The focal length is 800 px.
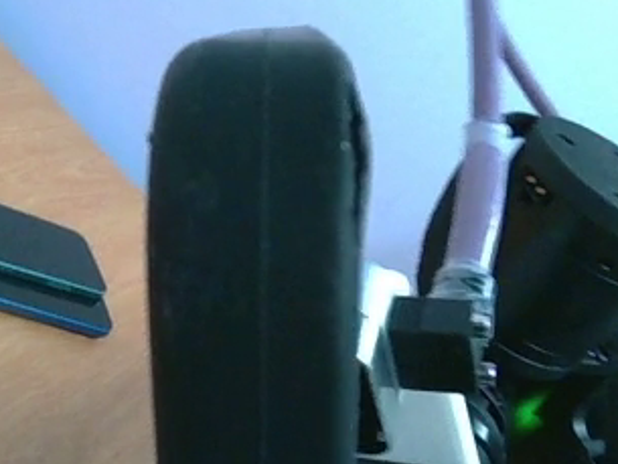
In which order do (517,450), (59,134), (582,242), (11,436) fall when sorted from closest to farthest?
(582,242)
(517,450)
(11,436)
(59,134)

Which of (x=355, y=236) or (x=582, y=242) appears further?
(x=582, y=242)

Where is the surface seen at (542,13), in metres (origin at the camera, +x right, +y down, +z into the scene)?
(0.193, -0.180, 0.697)

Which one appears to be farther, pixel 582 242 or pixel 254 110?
pixel 582 242

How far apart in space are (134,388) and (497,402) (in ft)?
1.151

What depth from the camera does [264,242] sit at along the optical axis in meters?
0.046

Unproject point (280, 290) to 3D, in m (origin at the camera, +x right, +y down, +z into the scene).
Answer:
(-0.002, 0.003, 0.046)

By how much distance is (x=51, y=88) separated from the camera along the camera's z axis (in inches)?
32.14

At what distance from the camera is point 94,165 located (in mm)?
738

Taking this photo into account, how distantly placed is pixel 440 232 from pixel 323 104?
21.3 centimetres

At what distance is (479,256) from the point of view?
0.726 ft

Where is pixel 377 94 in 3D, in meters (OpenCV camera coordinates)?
(0.061, -0.124, 0.744)

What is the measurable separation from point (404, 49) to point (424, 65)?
0.91 inches

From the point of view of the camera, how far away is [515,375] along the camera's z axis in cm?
25.2

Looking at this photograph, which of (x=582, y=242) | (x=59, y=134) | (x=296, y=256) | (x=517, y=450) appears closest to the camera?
(x=296, y=256)

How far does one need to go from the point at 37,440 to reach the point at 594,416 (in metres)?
0.306

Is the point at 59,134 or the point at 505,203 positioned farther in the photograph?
the point at 59,134

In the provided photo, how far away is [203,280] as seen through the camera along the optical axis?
0.047 metres

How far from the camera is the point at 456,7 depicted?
0.717m

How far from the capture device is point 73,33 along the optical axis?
804mm

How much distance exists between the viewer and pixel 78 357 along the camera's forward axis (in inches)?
20.27

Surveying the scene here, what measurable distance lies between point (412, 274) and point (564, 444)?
480 mm
